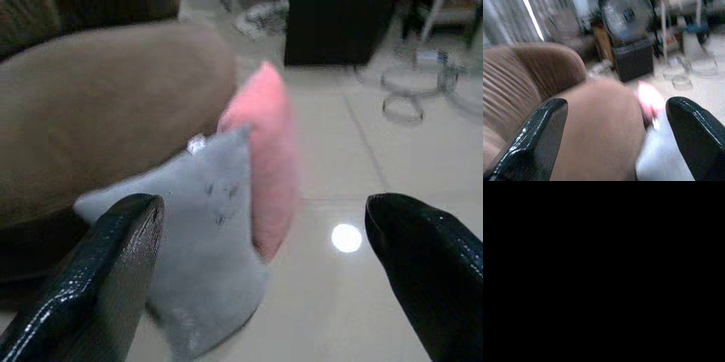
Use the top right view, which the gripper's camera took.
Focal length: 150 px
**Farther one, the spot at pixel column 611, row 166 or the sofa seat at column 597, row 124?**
the sofa seat at column 597, row 124

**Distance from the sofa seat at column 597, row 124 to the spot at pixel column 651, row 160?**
19.0 cm

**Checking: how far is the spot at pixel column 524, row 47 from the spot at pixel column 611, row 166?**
73.0 cm

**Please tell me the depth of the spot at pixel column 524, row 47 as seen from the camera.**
79.9 cm

